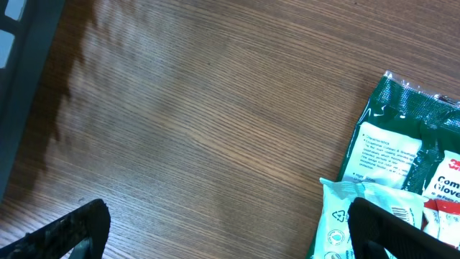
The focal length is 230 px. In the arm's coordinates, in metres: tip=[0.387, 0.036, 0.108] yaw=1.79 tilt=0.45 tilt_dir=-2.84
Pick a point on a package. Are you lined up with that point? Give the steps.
Package: at (401, 202)
Spot straight below the gripper: (234, 166)
Gap right in the picture ≈ 0.134 m
Gap up in the picture ≈ -0.023 m
Picture right, in the arm's axes = (cos(yaw), sin(yaw)) = (cos(1.79), sin(1.79)) = (-0.217, 0.976)
Picture up, in the arm's axes = (-sin(yaw), cos(yaw)) = (-0.976, -0.217)
Move = gap right × picture right + gap up × picture up = 0.134 × (-0.217, 0.976) + (-0.023) × (-0.976, -0.217) = (-0.007, 0.136) m
New position = tip + move = (0.387, 0.036) + (-0.007, 0.136) = (0.380, 0.172) m
Length of the move = √((-0.007)² + 0.136²) = 0.136 m
Lined up (within 0.02 m)? 0.136 ≥ 0.02, so no
